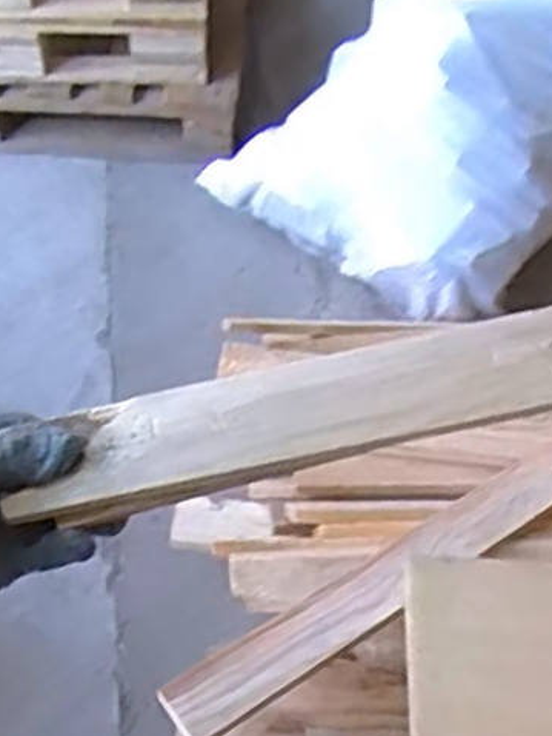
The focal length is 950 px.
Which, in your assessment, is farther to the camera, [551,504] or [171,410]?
[551,504]

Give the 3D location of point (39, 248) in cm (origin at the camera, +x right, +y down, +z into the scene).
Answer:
(-37.8, -19.1, 148.5)

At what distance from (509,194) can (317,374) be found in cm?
75.3

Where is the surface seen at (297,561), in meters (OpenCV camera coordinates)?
(0.019, 0.182, 0.926)

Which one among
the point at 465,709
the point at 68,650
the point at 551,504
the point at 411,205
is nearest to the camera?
the point at 465,709

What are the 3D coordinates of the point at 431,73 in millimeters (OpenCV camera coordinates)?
(204, -390, 1251)

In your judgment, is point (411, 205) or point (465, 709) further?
point (411, 205)

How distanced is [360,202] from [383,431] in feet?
2.809

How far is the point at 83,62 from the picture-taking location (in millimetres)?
1522

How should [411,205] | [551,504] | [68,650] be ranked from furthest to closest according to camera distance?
[411,205]
[68,650]
[551,504]

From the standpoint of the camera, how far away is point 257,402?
0.532m

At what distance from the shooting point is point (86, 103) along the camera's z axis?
61.48 inches

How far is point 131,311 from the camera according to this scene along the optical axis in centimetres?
145.5

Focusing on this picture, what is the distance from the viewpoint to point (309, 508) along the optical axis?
3.246ft

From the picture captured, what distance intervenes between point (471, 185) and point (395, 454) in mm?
375

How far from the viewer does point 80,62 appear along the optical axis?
1.523m

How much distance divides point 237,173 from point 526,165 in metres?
0.439

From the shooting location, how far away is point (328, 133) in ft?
4.422

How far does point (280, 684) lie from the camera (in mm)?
812

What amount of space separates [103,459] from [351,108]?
926 millimetres

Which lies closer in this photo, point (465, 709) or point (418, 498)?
point (465, 709)

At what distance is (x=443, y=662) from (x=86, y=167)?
4.158 ft

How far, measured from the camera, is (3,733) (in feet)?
3.467
